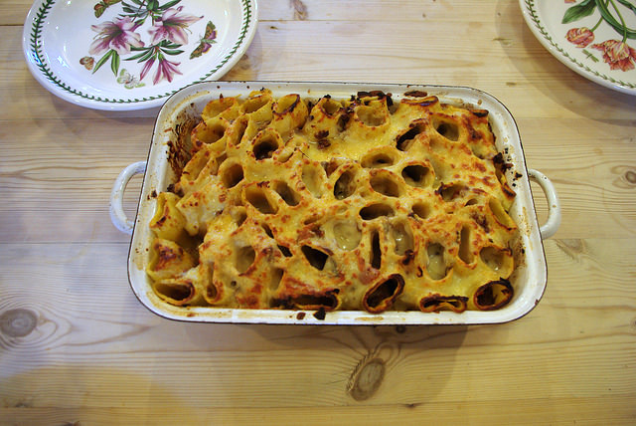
Relative to the camera, is the browned cheese crust at column 338, row 206 nearer than the spot at column 595, row 172? Answer yes or no.
yes
Please tell me whether the spot at column 70, row 285 or the spot at column 271, row 306 is farther from the camera. Reply in plain English.
The spot at column 70, row 285 is deeper.
distance camera the baking dish handle at column 118, row 197
Reply in plain English.
The depth is 46.3cm.
What's the z-distance of the spot at column 333, row 301 from the camera? Reply in plain English.
Its depth is about 42.2cm.
Tell me how far it is between the spot at column 333, row 301 and the baking dish handle at column 118, row 197. Reply in plain English.
21.5cm
